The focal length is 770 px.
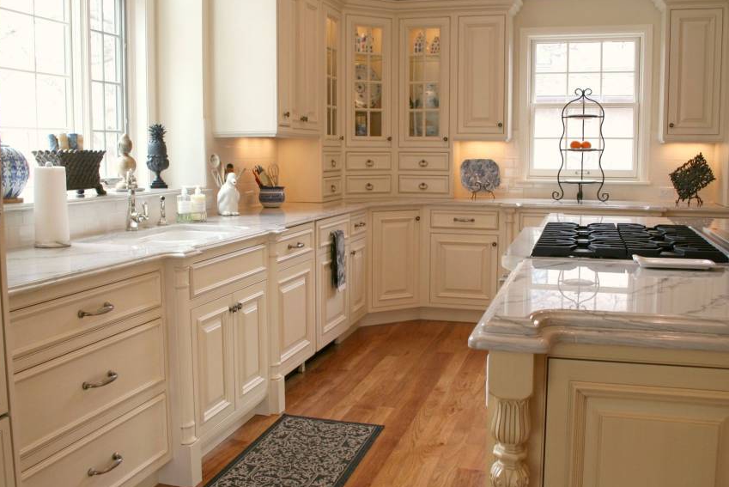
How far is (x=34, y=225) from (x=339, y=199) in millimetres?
2960

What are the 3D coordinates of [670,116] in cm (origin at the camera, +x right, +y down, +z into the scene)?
(218, -91, 547)

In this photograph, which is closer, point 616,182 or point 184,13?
point 184,13

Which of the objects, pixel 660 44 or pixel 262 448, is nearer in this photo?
pixel 262 448

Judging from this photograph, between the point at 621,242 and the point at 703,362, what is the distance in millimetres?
1099

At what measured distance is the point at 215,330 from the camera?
3.16 metres

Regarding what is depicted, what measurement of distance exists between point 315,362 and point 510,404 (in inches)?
122

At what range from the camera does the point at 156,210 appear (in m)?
3.92

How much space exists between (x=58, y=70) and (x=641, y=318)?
115 inches

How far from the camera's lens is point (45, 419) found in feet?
7.34

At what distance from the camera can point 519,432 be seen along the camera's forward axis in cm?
164

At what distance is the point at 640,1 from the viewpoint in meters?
5.73

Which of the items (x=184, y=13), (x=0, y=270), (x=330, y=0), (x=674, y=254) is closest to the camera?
(x=0, y=270)

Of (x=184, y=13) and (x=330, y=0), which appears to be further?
(x=330, y=0)

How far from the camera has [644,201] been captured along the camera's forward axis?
5.85m

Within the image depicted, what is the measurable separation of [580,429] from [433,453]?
5.59ft

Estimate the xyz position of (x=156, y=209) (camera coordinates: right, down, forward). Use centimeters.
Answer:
(-107, -18, 391)

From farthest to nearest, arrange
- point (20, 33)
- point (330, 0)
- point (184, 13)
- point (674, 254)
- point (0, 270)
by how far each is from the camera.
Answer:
point (330, 0), point (184, 13), point (20, 33), point (674, 254), point (0, 270)

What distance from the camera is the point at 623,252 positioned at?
2.45 metres

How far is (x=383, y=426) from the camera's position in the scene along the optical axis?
11.8ft

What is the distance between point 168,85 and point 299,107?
85 cm

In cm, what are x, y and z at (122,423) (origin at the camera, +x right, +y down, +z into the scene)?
(-83, 61, 262)

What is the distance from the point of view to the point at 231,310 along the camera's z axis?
10.8 ft
